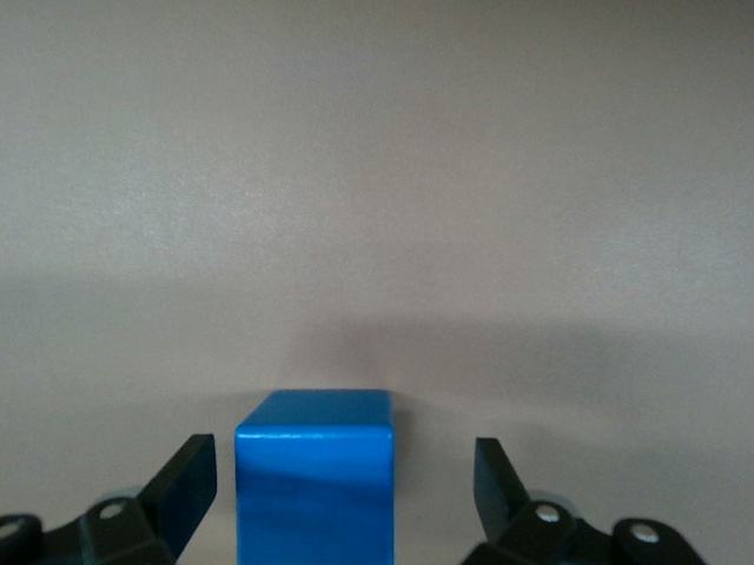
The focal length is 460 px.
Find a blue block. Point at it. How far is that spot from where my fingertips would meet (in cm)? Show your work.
Where the fingertips would meet: pixel (349, 450), depth ~ 16.4 cm
Blue block: pixel (315, 450), depth ~ 14.3 cm
Ahead = object depth - fingertip depth = 14.3 - 16.4 = -2.1 cm
Right of the fingertips ~ -1.0 cm
Down from the fingertips ~ -0.7 cm
Total distance = sqrt(ahead**2 + right**2 + down**2) = sqrt((-2.1)**2 + (-1.0)**2 + (-0.7)**2) = 2.4 cm
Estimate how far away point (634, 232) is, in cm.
18.3
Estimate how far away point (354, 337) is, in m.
0.184
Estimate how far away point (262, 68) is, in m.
0.182
